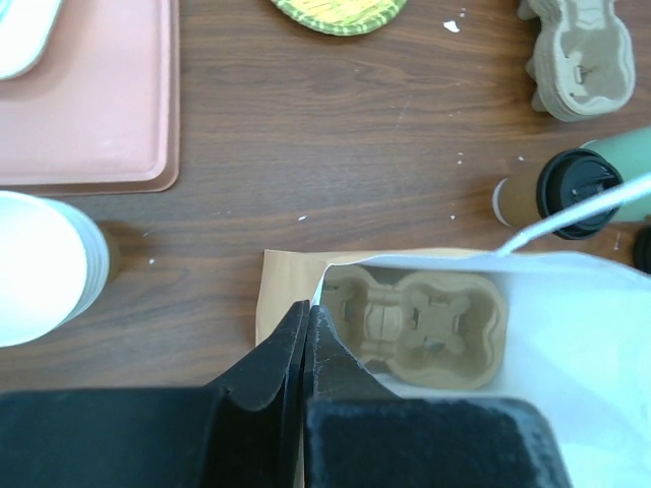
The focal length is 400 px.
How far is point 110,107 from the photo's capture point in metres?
0.345

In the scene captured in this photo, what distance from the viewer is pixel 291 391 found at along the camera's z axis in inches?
3.09

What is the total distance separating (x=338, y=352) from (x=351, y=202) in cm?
33.4

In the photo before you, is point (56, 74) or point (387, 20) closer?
point (56, 74)

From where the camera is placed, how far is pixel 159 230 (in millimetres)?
374

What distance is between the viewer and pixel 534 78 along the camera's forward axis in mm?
471

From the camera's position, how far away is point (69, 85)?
1.103 ft

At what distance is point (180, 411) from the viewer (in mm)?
33

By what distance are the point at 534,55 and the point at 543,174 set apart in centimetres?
15.2

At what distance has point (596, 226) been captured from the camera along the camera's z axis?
37.6 centimetres

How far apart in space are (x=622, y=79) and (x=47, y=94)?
22.60 inches

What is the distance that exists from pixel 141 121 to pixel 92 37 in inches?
3.18

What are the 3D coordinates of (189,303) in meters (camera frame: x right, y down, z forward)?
(-0.138, 0.054, 0.383)

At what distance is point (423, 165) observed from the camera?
443mm

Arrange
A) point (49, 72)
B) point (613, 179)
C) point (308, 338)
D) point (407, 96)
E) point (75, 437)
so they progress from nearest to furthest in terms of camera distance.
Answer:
point (75, 437) < point (308, 338) < point (49, 72) < point (613, 179) < point (407, 96)

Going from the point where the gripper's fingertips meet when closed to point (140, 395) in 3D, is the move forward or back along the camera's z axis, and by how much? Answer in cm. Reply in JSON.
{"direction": "back", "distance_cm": 11.4}

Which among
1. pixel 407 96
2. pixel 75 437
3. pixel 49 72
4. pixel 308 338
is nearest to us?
pixel 75 437

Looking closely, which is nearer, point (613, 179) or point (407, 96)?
point (613, 179)

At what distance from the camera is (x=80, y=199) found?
35.6cm

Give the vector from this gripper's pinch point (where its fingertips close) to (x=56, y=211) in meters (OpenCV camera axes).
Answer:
(-0.153, -0.045, 0.081)

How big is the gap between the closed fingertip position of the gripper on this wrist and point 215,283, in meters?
0.263

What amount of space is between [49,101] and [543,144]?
523 millimetres

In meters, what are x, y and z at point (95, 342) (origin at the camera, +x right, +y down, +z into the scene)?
(-0.219, 0.088, 0.362)

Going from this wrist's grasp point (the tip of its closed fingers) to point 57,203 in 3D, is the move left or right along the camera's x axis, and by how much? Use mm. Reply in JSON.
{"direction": "left", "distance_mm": 166}

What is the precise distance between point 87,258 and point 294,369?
8.19 inches

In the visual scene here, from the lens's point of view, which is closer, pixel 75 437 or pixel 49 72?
pixel 75 437

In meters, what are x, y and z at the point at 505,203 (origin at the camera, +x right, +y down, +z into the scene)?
(0.195, -0.049, 0.444)
